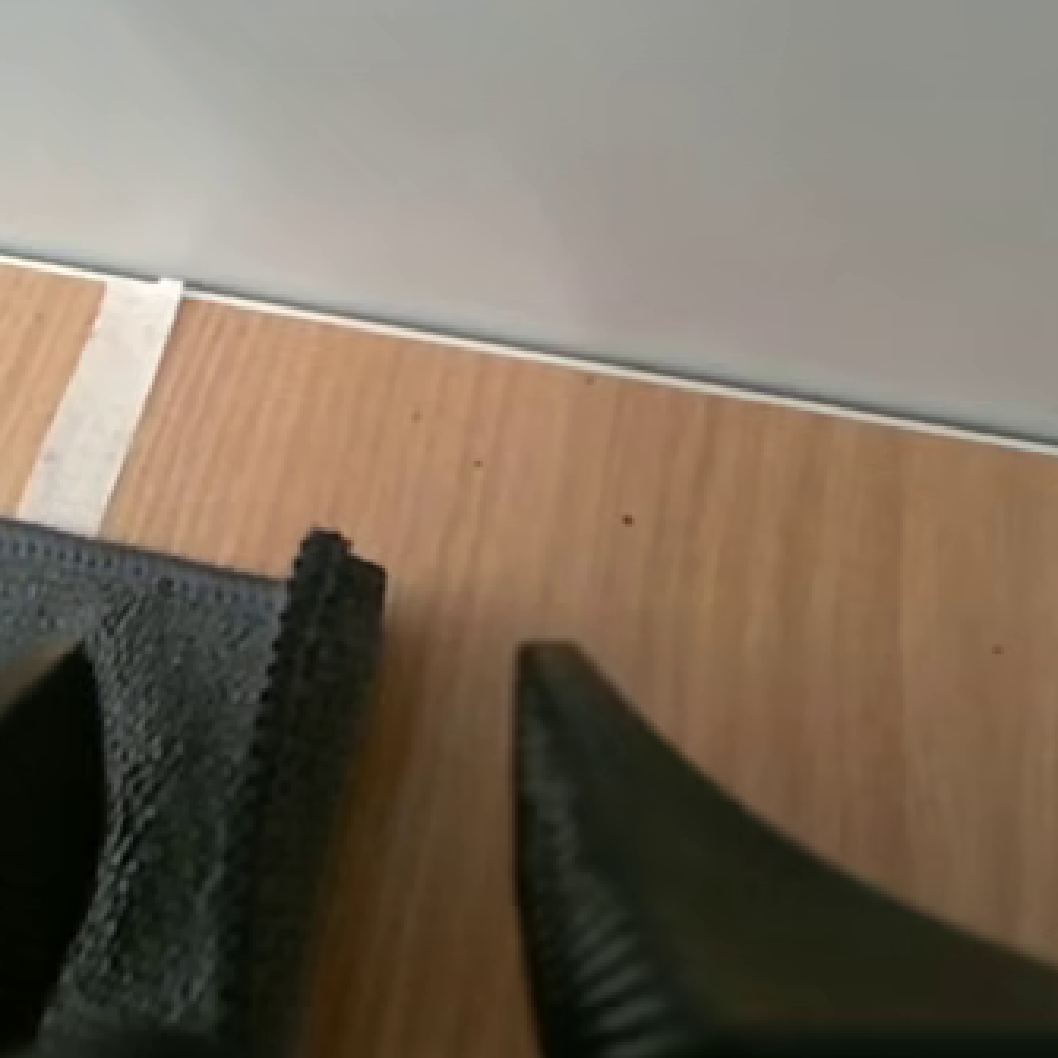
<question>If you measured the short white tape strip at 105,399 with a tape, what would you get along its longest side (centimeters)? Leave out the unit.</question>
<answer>3.6</answer>
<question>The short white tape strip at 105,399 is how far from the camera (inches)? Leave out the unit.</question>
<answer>6.6</answer>
